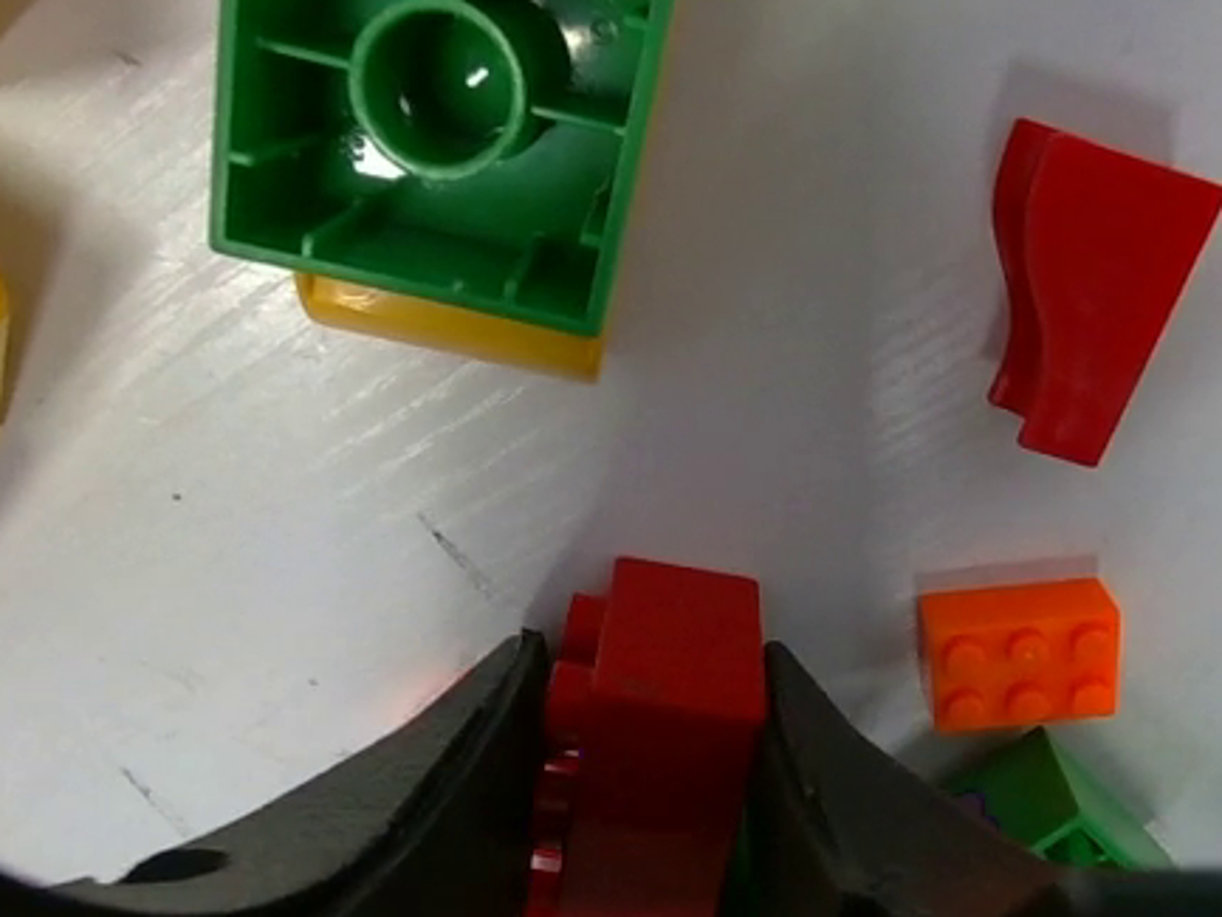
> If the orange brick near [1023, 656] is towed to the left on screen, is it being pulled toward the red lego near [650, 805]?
yes
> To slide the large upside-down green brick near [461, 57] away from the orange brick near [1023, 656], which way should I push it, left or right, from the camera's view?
left
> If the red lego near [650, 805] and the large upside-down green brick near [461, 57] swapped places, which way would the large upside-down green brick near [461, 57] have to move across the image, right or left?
right
